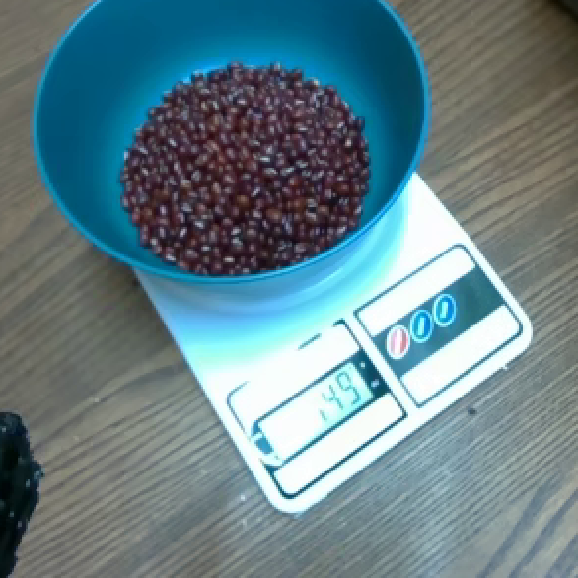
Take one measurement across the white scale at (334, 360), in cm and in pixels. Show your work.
Actual span ≈ 15.0 cm
Edge pixels: (210, 399), (473, 247)
Apparent span = √((473 − 210)² + (399 − 247)²) = 304 px
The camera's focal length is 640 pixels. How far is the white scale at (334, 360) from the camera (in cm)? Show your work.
Distance = focal length × actual span ÷ apparent span = 640 × 15.0 ÷ 304 = 31.6 cm
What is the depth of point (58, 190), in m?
0.256
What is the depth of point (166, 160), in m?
0.311
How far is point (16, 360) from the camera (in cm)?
32.7
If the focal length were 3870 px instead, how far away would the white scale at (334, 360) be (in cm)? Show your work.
Distance = focal length × actual span ÷ apparent span = 3870 × 15.0 ÷ 304 = 191.0 cm
